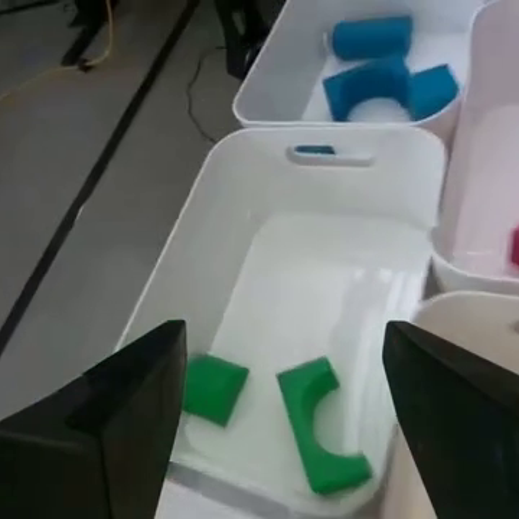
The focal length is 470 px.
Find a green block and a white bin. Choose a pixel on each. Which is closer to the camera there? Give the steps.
Green block: at (216, 376), depth ≈ 28.0 cm
White bin: at (293, 264), depth ≈ 32.4 cm
Depths: 28.0 < 32.4
Closer to the camera: green block
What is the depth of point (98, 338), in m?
1.495
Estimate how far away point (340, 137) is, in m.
0.273
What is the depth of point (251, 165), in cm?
31.1
